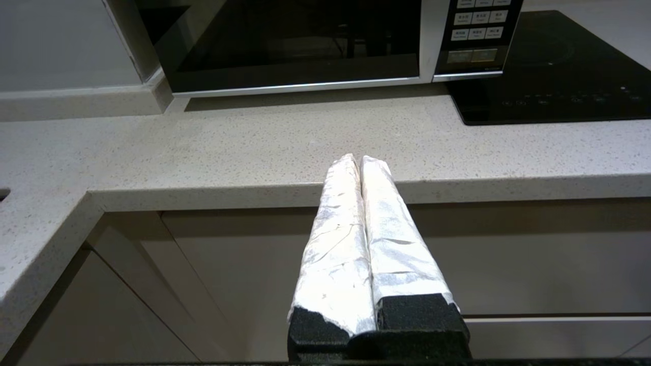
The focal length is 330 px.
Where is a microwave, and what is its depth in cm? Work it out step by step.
Position in the image: (240, 47)
Opposite edges: (154, 48), (508, 48)
Apparent size = 508 − 154 = 354 px
Actual size ≈ 48.3 cm
Distance = focal length × actual size ÷ apparent size = 330 × 48.3 ÷ 354 = 45.0 cm
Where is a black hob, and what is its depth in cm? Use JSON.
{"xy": [570, 80], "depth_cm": 48.7}
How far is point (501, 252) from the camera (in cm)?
47.6
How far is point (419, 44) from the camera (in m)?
0.44
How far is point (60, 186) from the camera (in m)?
0.41
